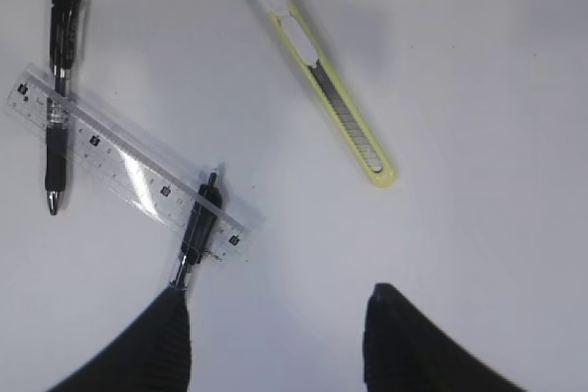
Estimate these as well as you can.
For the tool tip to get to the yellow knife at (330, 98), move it 35 millimetres right, 11 millimetres up and 170 millimetres forward.
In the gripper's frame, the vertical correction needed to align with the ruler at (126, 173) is 33 millimetres down.
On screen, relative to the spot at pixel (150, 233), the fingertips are lower.
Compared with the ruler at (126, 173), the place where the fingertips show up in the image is lower.
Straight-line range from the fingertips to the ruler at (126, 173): 193 millimetres.
